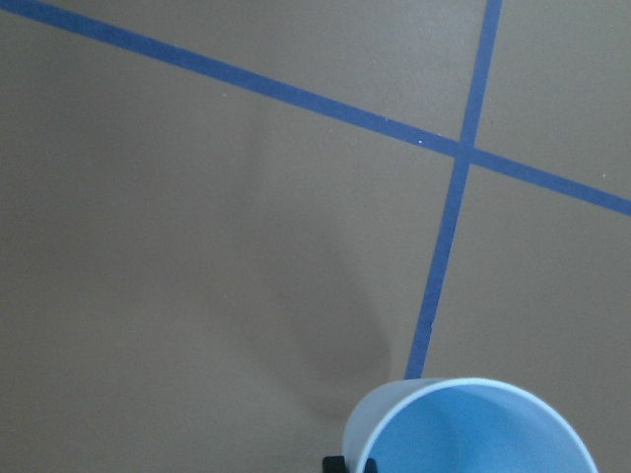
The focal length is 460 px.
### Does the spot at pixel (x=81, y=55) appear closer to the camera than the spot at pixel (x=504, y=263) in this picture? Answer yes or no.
Yes.

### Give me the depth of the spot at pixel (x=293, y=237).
About 245 mm.

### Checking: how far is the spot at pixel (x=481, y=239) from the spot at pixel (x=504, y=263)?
About 20 mm.

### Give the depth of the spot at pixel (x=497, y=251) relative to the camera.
About 271 mm.

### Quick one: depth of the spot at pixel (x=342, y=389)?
About 248 mm.

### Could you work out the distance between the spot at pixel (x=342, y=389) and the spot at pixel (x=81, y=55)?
About 217 mm.

